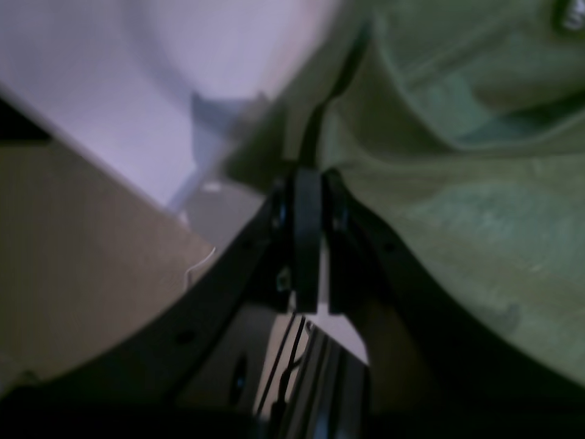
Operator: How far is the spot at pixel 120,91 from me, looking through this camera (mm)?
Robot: About 165 mm.
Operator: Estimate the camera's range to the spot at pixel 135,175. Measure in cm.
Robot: I'd estimate 18.0 cm.
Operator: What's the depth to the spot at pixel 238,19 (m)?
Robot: Around 0.142 m.
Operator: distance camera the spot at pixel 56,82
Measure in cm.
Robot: It's roughly 17.1 cm from the lens.
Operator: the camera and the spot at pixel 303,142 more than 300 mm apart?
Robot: no
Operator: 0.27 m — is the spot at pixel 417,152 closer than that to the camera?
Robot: yes
